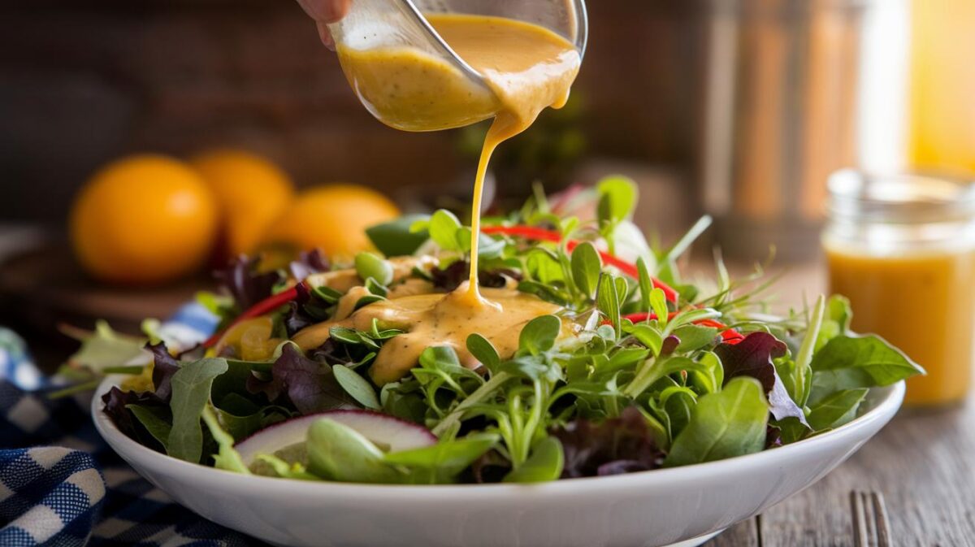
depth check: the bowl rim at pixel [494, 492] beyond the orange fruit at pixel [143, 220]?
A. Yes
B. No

B

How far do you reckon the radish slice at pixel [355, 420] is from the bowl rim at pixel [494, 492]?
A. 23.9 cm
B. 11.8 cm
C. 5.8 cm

C

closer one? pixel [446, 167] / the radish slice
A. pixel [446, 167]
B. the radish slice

B

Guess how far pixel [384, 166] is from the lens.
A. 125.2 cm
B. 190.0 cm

A

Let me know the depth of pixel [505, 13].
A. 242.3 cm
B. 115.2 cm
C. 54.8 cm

C

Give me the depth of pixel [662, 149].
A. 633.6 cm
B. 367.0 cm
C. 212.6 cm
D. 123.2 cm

D

